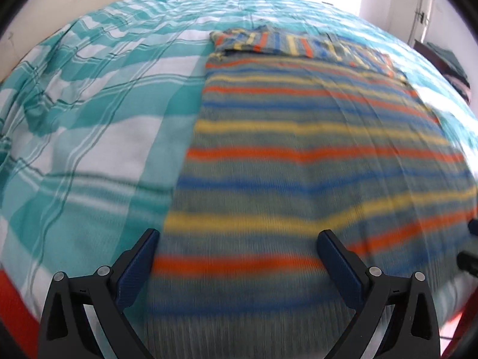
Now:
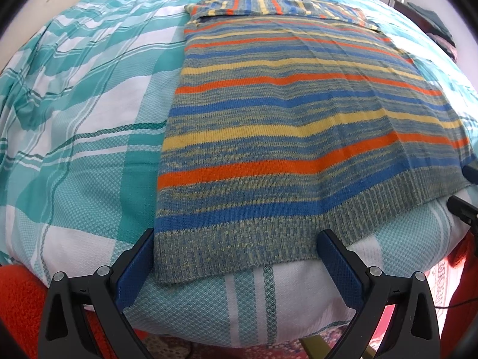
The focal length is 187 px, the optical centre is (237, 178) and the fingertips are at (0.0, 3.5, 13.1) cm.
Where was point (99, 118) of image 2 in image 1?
[102, 157]
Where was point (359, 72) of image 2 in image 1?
[388, 143]
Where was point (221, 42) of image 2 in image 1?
[244, 89]
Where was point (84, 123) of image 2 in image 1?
[85, 159]
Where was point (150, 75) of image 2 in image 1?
[161, 118]
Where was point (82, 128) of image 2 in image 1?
[82, 164]
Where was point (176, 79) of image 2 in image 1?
[189, 132]
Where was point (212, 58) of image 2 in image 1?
[232, 111]
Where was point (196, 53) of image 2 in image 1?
[214, 99]
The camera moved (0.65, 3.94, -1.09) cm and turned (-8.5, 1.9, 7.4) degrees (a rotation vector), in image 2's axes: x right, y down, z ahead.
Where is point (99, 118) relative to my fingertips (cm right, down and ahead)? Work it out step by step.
Match in image 1: (102, 157)
Lens distortion: too large to triangulate
Depth ~ 14.6 cm
Right of the camera ~ -14.2 cm
Down from the camera ~ -6.2 cm
From the fingertips = (right, down, depth) - fingertips = (-14.2, -6.2, 14.6) - (0.0, 3.5, 13.1) = (-14.2, -9.7, 1.5) cm
Between the fingers? no
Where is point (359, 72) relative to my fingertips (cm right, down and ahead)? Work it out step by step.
Match in image 1: (388, 143)
Lens distortion: too large to triangulate
Depth ~ 14.2 cm
Right of the camera ~ 12.8 cm
Down from the camera ~ -11.1 cm
From the fingertips = (right, down, depth) - fingertips = (12.8, -11.1, 14.2) - (0.0, 3.5, 13.1) = (12.8, -14.6, 1.1) cm
Between the fingers? no
